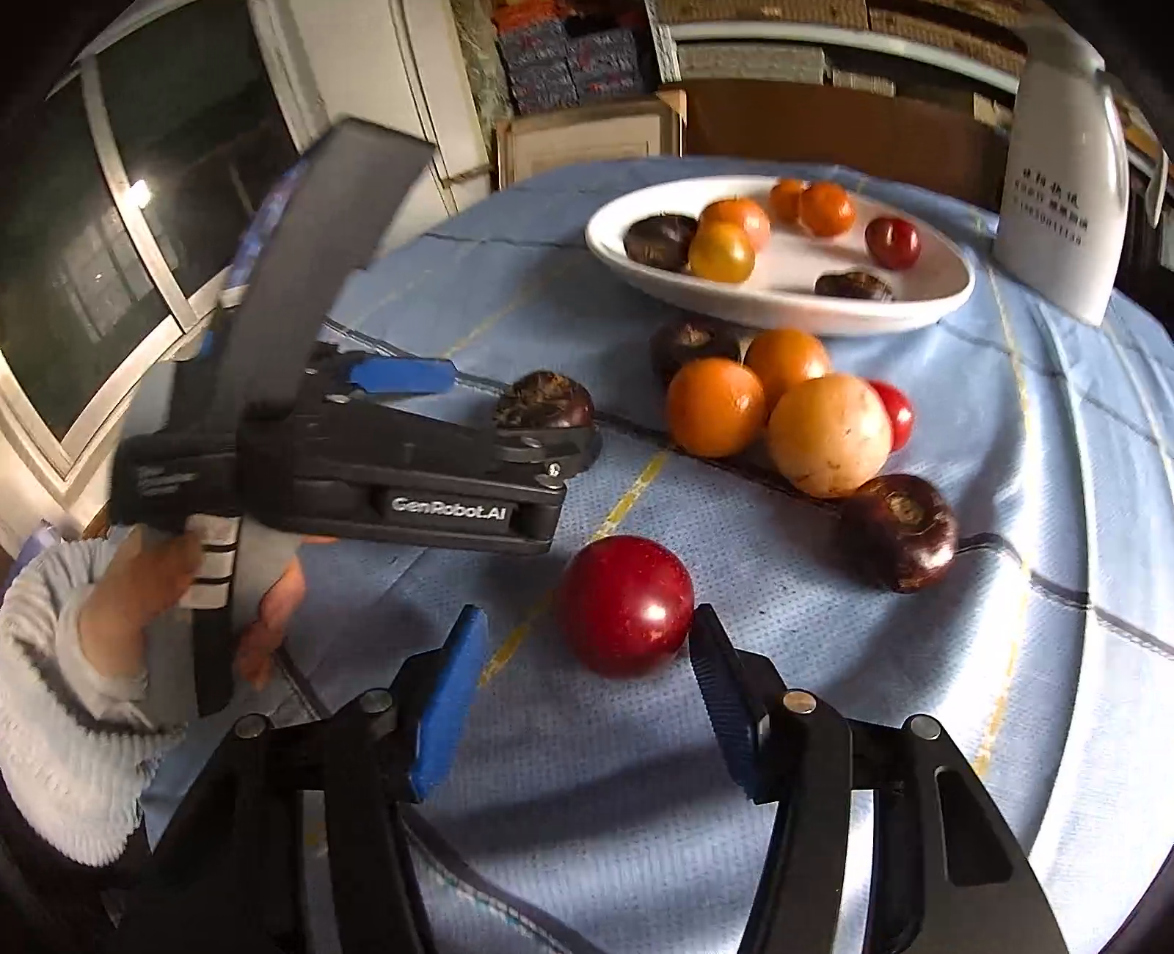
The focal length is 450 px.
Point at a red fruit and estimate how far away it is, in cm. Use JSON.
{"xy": [625, 594], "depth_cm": 10.5}
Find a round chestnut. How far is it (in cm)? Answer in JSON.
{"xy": [544, 398], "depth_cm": 17.4}
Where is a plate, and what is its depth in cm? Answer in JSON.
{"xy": [776, 296], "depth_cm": 16.3}
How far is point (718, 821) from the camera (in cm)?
9.1
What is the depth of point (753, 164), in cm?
46.0
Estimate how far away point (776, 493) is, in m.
0.153
